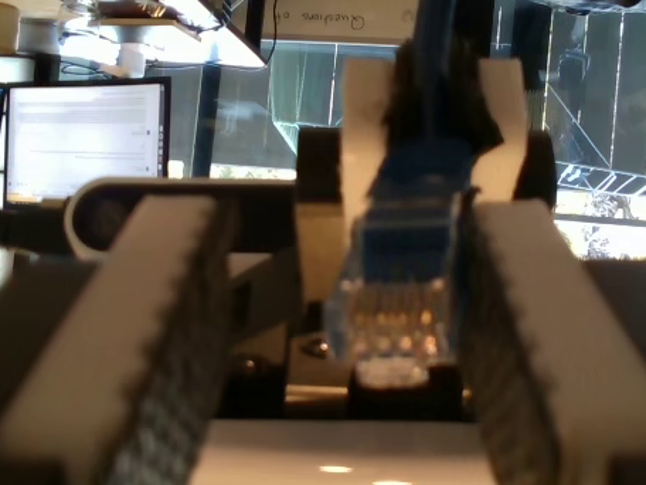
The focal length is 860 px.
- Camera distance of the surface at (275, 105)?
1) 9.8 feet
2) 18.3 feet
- 1)
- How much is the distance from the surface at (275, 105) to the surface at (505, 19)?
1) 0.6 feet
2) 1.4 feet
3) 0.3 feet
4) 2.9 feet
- 4)
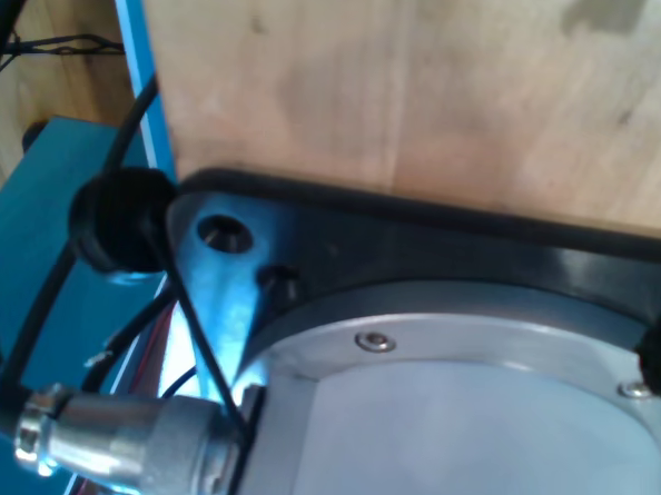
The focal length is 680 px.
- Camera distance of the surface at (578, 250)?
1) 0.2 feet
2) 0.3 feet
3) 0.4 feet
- 3)
